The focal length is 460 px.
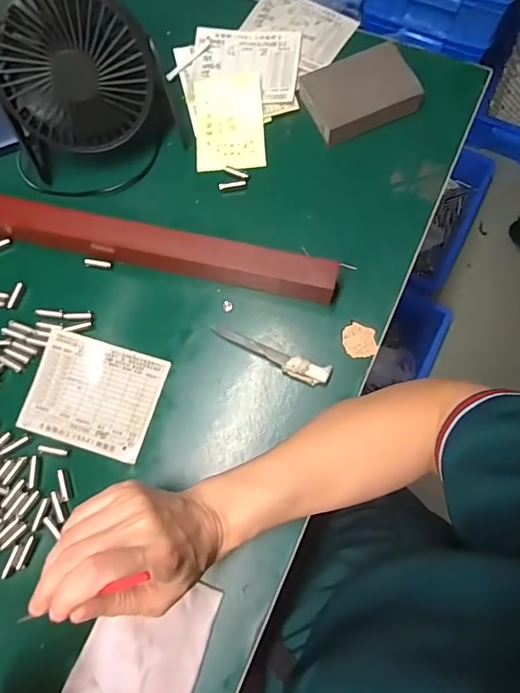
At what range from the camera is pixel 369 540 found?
1.476 feet

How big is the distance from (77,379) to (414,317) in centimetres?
91.9

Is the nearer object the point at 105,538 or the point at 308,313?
the point at 105,538

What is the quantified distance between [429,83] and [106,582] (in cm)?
51.1

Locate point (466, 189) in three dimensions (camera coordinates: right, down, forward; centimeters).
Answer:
(57.4, -43.6, 127.4)

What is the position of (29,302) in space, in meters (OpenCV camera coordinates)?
(-0.210, -0.040, 0.417)

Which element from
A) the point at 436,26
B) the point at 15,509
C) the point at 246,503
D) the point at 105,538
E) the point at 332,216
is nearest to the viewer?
the point at 105,538

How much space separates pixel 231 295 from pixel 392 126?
0.24 metres

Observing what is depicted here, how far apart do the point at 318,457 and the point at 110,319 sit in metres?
0.22

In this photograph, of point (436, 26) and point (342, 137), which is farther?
point (436, 26)

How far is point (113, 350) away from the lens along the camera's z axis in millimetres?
400

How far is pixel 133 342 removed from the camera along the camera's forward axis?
402 mm

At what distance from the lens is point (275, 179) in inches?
17.37

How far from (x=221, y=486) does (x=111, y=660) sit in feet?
0.50

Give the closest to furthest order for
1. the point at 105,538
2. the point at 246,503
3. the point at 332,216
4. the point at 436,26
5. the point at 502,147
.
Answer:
the point at 105,538, the point at 246,503, the point at 332,216, the point at 436,26, the point at 502,147

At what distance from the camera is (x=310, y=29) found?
484mm

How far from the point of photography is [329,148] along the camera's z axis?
0.45 m

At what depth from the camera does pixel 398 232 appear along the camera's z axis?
0.42m

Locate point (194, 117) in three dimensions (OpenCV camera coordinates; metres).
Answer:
(-0.066, -0.229, 0.460)

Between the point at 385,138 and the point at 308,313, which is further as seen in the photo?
the point at 385,138

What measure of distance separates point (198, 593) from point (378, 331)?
253 millimetres

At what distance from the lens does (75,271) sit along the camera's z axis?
0.42 metres

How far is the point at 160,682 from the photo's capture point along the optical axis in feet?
1.06
